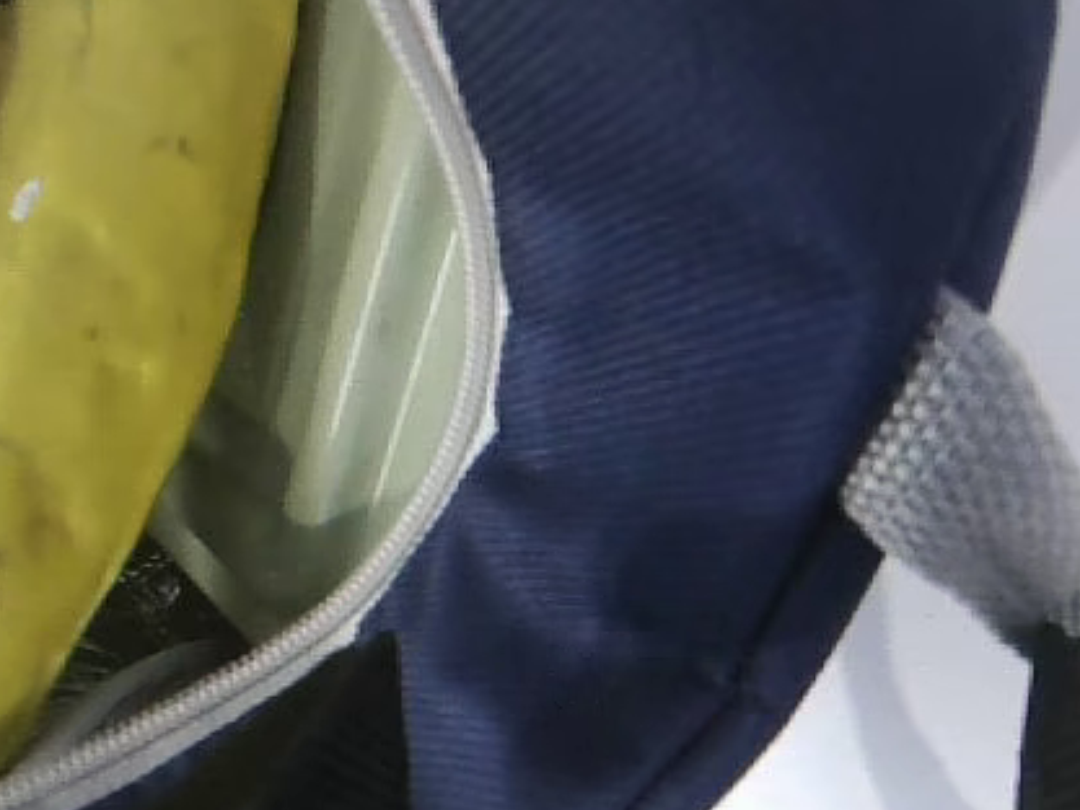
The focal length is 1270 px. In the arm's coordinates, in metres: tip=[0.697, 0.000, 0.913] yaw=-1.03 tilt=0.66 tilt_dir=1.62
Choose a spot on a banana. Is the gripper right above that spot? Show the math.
Banana: at (91, 301)
Spot straight below the gripper: (1046, 548)
Error right in the image ≈ -0.093 m
Error up in the image ≈ 0.039 m
Image right, in the arm's axes = (cos(yaw), sin(yaw)) = (cos(-1.03), sin(-1.03)) = (0.515, -0.857)
Image up, in the arm's axes = (-sin(yaw), cos(yaw)) = (0.857, 0.515)
Move = error right × image right + error up × image up = -0.093 × (0.515, -0.857) + 0.039 × (0.857, 0.515) = (-0.014, 0.100) m
Target = tip + move = (0.697, 0.000) + (-0.014, 0.100) = (0.683, 0.100) m
Length of the move = √((-0.014)² + 0.100²) = 0.101 m
Lined up (within 0.02 m)? 0.101 ≥ 0.02, so no
